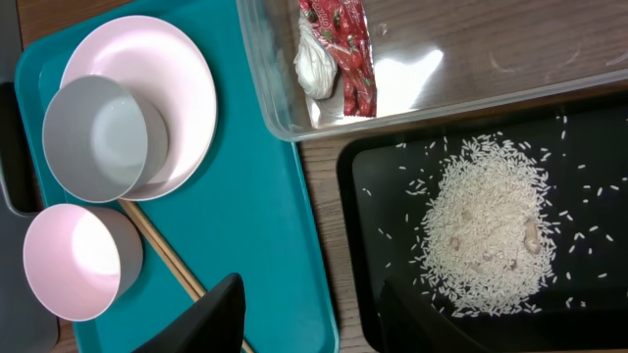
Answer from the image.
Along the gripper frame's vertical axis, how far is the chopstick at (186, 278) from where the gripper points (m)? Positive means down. +0.170
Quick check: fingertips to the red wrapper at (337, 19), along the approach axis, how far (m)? 0.223
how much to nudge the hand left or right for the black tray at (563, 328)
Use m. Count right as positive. +0.211
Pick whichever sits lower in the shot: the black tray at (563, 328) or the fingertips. The black tray at (563, 328)
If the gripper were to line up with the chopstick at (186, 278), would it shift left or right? left
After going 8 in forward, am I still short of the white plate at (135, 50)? Yes
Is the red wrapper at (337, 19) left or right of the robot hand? right
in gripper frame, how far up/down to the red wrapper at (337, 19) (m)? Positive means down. -0.080
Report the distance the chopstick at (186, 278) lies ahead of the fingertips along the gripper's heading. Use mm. 188
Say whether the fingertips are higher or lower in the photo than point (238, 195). Lower
